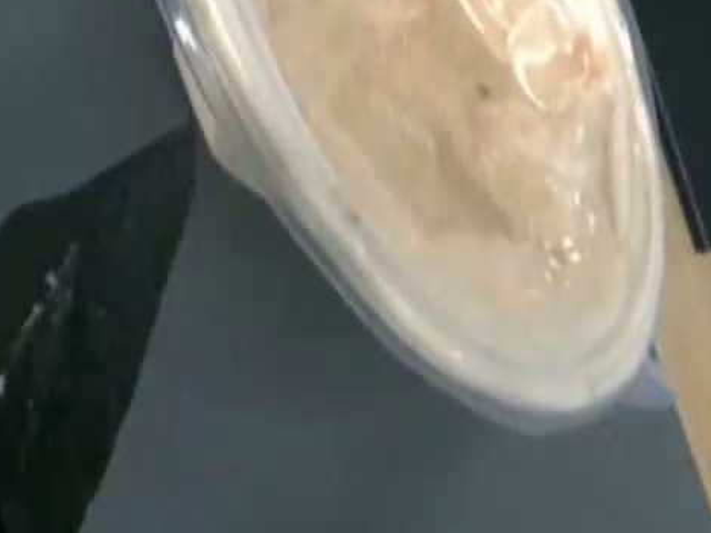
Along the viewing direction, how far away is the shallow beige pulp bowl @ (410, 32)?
Depth: 22.2 cm.

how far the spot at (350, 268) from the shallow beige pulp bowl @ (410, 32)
9.4 cm or so.

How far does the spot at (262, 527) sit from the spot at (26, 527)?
Around 12.3 cm.

